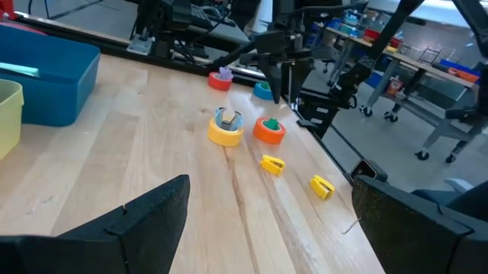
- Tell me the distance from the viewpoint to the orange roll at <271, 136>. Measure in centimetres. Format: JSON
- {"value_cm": 47.6}
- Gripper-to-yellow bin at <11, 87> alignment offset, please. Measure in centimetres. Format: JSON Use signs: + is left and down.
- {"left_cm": 27.5, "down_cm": -1.6}
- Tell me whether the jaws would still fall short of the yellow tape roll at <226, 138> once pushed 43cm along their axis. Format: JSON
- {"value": false}
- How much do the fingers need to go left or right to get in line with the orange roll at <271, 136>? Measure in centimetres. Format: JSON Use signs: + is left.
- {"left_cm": -3.8}
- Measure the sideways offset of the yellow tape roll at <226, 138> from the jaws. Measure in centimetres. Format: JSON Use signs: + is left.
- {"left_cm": 4.5}
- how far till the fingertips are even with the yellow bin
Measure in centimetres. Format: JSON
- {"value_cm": 18.1}
